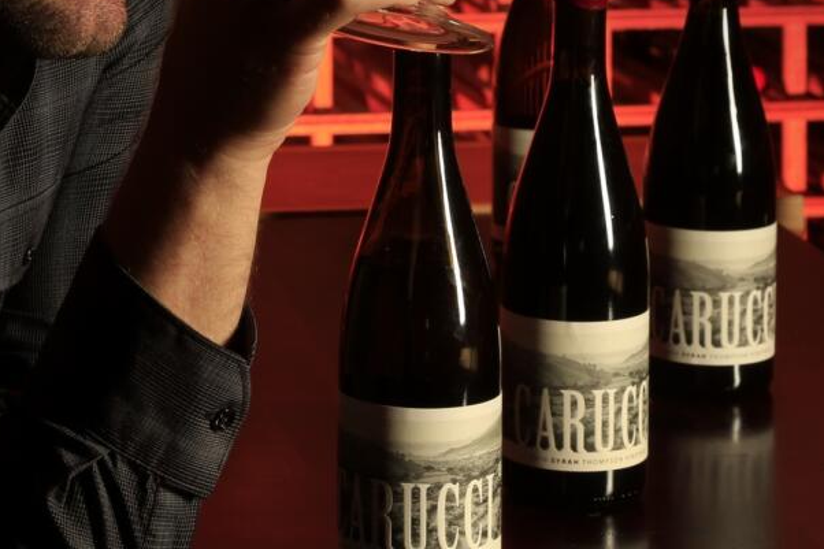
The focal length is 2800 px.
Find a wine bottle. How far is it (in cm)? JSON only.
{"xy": [574, 284], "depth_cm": 151.3}
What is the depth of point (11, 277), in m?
1.79
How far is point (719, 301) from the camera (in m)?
1.55
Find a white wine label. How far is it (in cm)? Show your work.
Position in the image: (575, 392)
Endpoints: (556, 321), (597, 471)
Size in the image = sqrt((597 - 556)**2 + (471 - 321)**2) = 156 px
Actual size ~ 7.8 cm
Depth = focal length * actual size / size in the image = 2800 * 7.8 / 156 = 140.0 cm
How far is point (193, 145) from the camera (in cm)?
136.1
